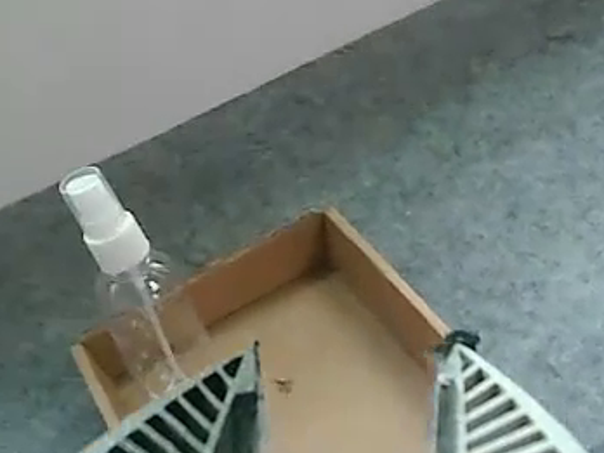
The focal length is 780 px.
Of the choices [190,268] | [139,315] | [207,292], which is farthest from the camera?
[190,268]

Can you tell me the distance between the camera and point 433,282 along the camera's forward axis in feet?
1.425

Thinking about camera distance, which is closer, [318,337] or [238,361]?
[238,361]

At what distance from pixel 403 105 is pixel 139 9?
0.604 ft

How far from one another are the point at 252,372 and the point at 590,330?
0.317 metres

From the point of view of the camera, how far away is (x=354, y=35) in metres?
0.592

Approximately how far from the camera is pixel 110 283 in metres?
0.332

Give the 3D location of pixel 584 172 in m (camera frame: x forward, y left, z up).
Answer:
(0.476, -0.169, 0.032)

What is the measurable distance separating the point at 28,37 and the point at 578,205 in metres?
0.333

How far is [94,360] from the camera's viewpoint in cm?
39.4

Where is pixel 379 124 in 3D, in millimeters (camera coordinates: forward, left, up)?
(527, -52, 69)

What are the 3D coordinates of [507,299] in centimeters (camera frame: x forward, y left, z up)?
(42.1, -11.0, -3.9)

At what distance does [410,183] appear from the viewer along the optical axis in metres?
0.487

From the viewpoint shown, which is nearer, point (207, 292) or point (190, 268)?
point (207, 292)

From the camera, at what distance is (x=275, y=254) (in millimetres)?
423

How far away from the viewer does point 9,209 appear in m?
0.514

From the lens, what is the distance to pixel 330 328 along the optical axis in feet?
1.378

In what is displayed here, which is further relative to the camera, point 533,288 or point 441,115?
point 441,115

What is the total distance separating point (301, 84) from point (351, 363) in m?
0.238

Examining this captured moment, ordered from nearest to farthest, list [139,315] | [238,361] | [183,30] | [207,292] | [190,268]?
[238,361] < [139,315] < [207,292] < [190,268] < [183,30]

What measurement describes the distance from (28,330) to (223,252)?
0.394 feet

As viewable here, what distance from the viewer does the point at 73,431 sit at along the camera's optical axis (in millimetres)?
398

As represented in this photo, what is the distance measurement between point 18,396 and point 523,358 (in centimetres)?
26.6
